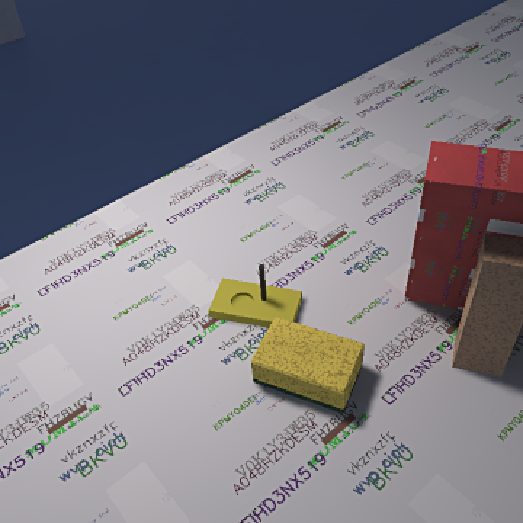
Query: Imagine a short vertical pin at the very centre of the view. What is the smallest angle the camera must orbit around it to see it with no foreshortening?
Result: 44 deg
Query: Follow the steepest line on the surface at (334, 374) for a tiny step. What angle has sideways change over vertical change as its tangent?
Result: 90 deg
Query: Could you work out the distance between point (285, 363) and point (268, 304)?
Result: 10 centimetres
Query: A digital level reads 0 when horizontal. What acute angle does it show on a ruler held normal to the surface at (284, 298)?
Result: 90 deg
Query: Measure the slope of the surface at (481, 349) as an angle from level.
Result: 90 deg
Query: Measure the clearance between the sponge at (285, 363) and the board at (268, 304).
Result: 1 centimetre
